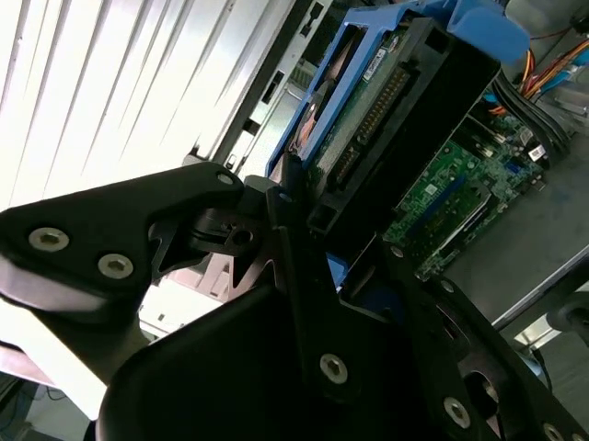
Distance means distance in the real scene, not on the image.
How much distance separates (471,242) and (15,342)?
0.53 metres

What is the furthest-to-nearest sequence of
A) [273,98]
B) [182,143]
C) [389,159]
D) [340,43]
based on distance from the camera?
1. [182,143]
2. [273,98]
3. [340,43]
4. [389,159]

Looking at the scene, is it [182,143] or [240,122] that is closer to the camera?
[240,122]

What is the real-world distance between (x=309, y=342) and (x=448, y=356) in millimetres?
36

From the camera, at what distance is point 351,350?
72mm

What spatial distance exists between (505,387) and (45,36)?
0.55m

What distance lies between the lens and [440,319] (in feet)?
0.31

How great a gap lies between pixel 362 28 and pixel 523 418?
0.15 m

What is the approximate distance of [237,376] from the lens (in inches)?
2.53

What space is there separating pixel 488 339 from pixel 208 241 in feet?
0.28

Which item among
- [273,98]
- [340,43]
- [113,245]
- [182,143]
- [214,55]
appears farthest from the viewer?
[182,143]

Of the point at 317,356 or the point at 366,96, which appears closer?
the point at 317,356

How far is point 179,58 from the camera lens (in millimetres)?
430

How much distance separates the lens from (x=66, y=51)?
432mm

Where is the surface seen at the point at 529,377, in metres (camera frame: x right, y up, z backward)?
(0.062, -0.042, -0.095)

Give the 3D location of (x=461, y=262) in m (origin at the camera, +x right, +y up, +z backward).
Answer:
(0.234, -0.061, -0.506)

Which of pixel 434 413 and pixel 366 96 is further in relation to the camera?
pixel 366 96

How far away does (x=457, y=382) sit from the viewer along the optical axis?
7.7 cm

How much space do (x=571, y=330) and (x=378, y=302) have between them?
2.092 ft

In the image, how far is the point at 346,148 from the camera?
0.12 m

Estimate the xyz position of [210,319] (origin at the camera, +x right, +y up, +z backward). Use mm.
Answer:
(-17, -20, -72)

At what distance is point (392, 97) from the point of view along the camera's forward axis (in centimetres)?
11.0

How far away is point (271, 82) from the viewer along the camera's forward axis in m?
0.28
